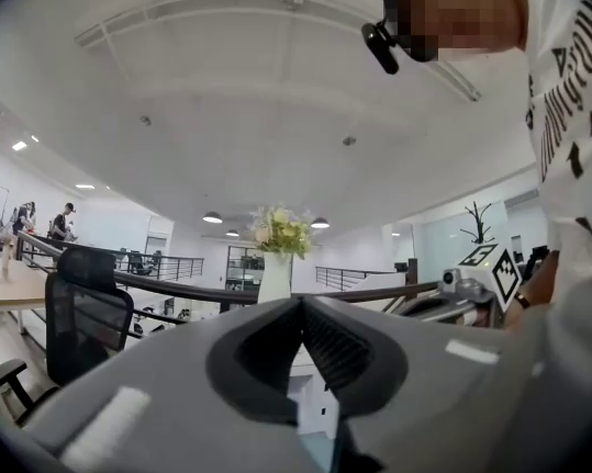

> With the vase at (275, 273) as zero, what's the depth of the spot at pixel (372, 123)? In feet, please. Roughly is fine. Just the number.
6
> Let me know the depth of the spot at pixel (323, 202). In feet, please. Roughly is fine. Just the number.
16
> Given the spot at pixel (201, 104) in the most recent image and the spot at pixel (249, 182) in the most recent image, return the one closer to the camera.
spot at pixel (201, 104) in the most recent image
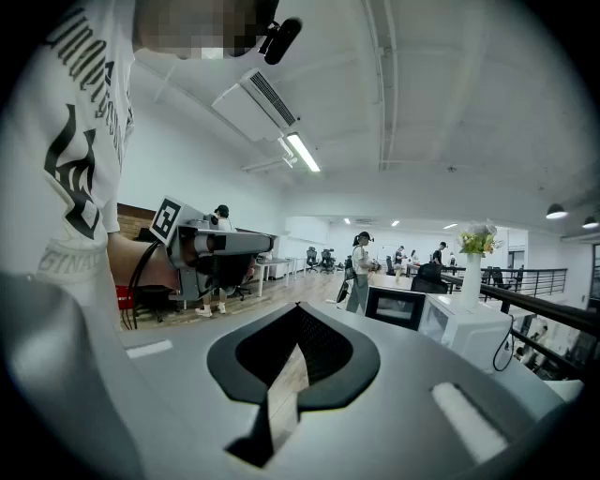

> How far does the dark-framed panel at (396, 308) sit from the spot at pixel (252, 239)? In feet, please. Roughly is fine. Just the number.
3
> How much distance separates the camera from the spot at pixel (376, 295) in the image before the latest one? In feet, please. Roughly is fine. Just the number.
4
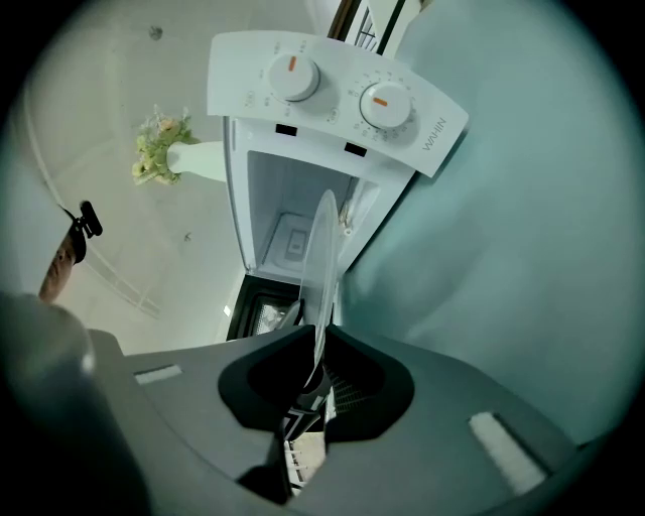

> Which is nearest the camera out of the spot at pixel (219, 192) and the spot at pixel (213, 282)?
spot at pixel (213, 282)
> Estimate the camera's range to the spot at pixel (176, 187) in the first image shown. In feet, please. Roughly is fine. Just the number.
13
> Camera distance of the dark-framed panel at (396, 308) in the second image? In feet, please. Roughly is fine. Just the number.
2
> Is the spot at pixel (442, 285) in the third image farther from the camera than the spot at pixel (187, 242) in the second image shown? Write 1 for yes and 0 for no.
0
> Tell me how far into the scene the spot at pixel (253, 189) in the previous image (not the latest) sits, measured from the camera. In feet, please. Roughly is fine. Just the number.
11
